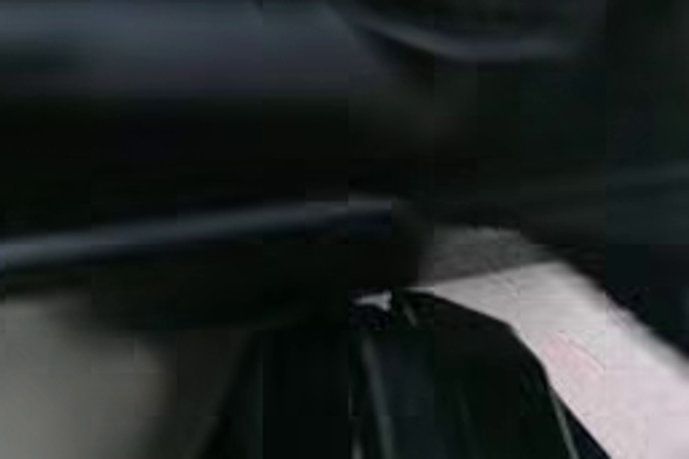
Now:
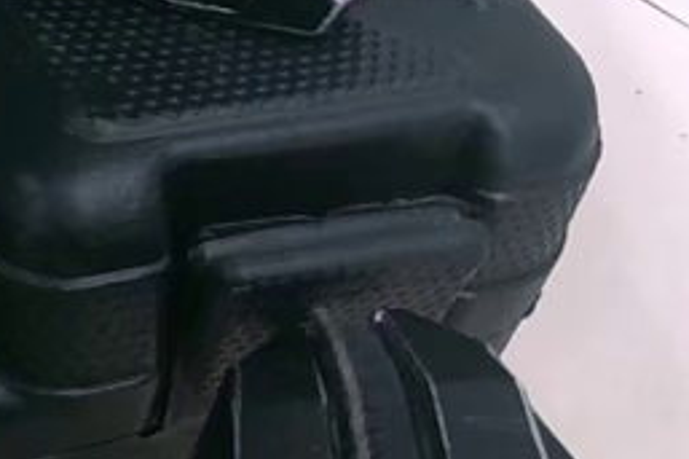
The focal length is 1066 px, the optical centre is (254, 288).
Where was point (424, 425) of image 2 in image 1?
on the gripper
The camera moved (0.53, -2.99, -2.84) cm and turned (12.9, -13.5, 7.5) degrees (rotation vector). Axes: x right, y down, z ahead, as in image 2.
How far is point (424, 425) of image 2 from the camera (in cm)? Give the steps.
In image 1: it moves with the camera, so can't triangulate
Depth by eye ≈ 7.5 cm
